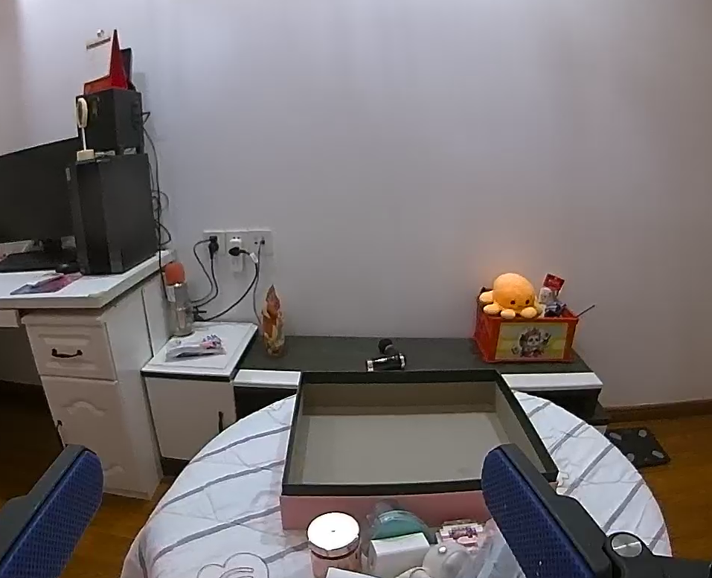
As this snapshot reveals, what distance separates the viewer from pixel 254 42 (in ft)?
4.52

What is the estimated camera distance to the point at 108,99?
3.835 feet

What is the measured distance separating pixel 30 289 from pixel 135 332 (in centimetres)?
37.2

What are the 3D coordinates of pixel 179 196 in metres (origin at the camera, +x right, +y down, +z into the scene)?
(-0.619, -0.339, 1.527)

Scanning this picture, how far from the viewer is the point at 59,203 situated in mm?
1360

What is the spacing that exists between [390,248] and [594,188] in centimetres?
81.2

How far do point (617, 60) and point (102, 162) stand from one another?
1819mm

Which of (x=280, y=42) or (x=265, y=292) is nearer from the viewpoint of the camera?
(x=280, y=42)

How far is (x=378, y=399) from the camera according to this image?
2.043ft

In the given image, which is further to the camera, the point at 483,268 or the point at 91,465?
the point at 483,268

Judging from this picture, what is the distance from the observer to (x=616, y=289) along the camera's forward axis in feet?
5.27

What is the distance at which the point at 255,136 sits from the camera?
1471 millimetres

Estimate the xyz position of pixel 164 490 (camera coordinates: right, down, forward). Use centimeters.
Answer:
(-63.6, 68.5, 134.8)

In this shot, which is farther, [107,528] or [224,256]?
[224,256]

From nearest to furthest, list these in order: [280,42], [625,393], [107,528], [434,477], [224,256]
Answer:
1. [434,477]
2. [107,528]
3. [280,42]
4. [224,256]
5. [625,393]

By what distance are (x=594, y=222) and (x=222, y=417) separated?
1.48 metres

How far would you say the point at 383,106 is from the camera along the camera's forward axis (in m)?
1.45

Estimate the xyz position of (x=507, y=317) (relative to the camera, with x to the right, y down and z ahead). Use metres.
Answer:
(0.485, 0.084, 1.404)

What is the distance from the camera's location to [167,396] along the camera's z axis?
1.32 meters

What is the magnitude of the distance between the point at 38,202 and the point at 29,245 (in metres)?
0.30

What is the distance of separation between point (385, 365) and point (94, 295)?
34.15 inches

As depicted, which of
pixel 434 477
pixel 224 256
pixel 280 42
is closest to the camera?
pixel 434 477

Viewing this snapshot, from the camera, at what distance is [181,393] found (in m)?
1.32
